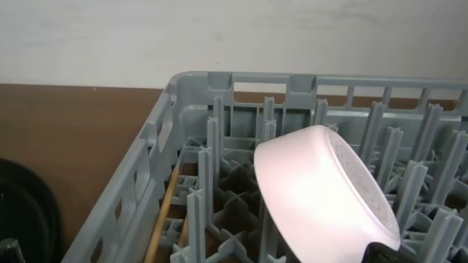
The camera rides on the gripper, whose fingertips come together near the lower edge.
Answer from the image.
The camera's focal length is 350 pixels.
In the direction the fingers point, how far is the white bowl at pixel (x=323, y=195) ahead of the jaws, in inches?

approx. 4.2 in

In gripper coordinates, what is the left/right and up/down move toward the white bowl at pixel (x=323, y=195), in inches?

right by 3.2 in and down by 2.1 in

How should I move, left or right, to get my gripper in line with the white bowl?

right

